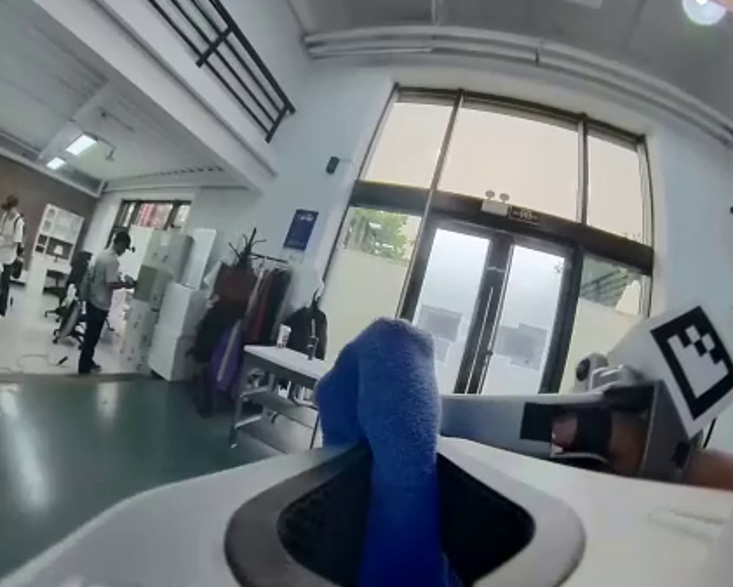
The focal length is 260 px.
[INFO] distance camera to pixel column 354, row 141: 2.9 m.
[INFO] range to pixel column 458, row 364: 2.4 m.
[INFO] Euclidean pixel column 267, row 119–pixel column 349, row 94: 1.1 m.
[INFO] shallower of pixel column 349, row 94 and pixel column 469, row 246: Pixel column 469, row 246.
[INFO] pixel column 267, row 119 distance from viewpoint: 3.0 m.
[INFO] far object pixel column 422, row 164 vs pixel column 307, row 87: Pixel column 307, row 87.
